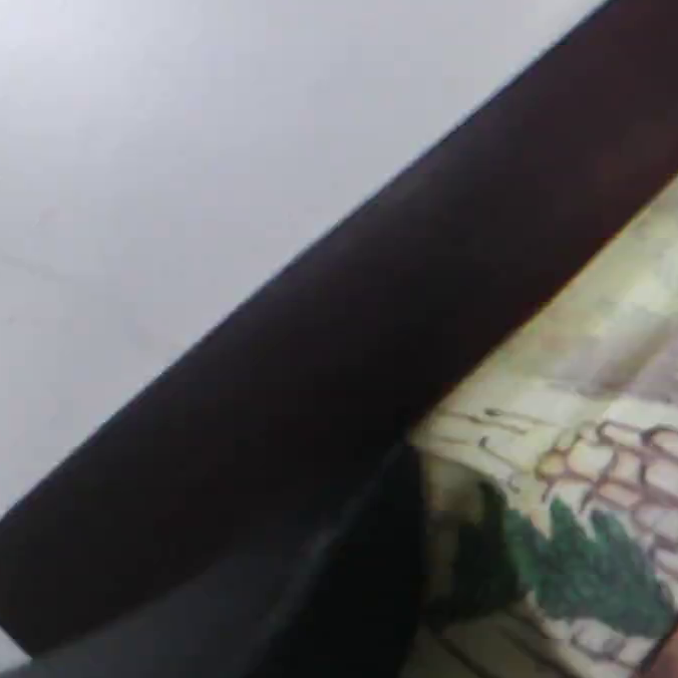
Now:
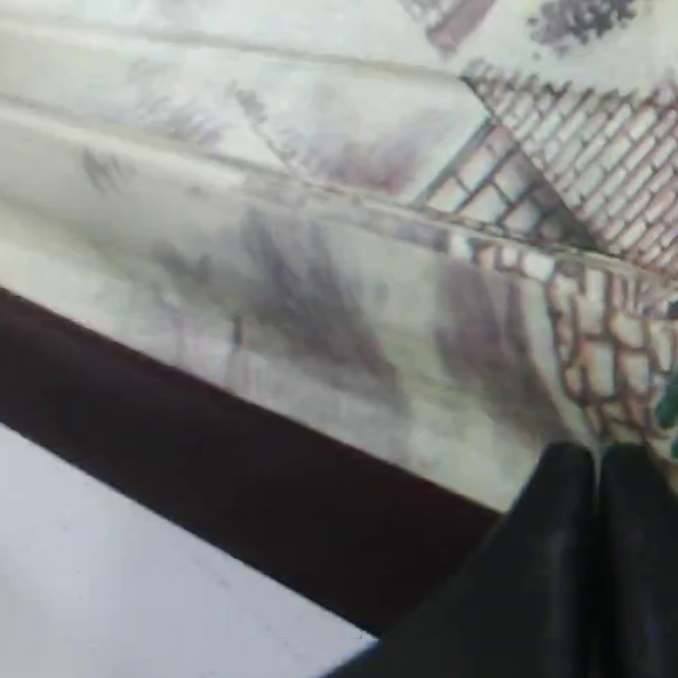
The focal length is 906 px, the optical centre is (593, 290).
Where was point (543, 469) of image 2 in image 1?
on the gripper
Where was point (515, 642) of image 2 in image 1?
on the gripper
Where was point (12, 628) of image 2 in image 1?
out of view
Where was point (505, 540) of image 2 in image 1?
on the gripper
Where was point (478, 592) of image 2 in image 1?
on the gripper
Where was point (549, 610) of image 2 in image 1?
on the gripper
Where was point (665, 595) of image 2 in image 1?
on the gripper
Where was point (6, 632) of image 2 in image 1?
out of view
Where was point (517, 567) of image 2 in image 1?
on the gripper
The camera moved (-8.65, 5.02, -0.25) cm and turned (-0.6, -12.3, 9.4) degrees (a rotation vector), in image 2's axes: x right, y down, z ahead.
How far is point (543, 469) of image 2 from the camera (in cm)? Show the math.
In image 1: it moves with the camera, so can't triangulate
Depth by eye: about 10.5 cm
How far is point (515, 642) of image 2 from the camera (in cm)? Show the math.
In image 1: it moves with the camera, so can't triangulate
Depth by eye: about 6.9 cm
